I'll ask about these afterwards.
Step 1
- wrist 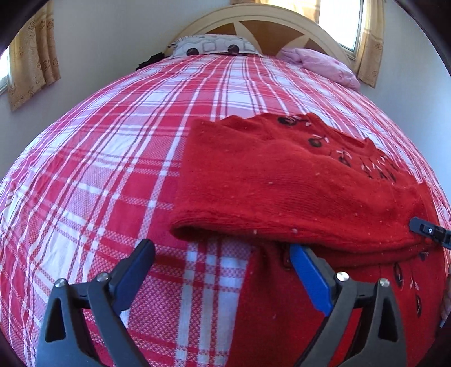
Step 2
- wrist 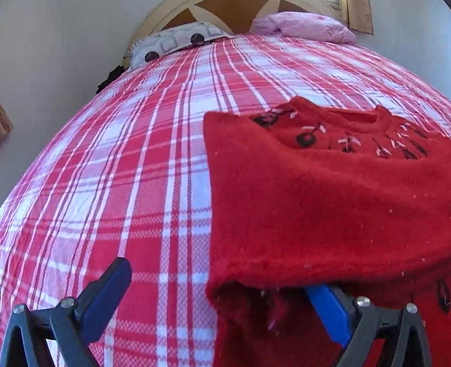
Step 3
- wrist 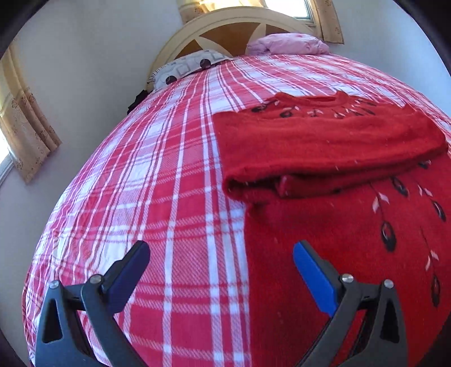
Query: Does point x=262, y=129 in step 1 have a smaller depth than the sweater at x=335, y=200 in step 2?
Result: nope
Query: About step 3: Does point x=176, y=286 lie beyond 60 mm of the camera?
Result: yep
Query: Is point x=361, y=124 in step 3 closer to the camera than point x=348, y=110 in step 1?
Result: yep
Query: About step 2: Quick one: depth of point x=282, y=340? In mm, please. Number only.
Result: 82
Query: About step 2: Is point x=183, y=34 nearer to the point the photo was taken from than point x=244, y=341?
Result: nope
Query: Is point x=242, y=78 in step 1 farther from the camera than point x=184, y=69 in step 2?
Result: nope
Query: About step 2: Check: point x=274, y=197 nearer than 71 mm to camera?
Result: nope
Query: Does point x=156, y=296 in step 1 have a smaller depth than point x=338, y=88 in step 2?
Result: yep
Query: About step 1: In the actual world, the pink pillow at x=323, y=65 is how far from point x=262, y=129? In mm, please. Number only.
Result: 1137
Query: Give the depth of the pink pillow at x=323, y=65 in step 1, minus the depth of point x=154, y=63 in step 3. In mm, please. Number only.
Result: -483
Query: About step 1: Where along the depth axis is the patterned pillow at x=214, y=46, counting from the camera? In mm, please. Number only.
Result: 816
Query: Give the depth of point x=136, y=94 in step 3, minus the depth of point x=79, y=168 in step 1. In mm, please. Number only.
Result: 1317
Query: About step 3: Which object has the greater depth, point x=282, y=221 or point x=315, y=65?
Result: point x=315, y=65
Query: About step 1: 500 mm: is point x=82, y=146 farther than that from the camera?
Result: nope
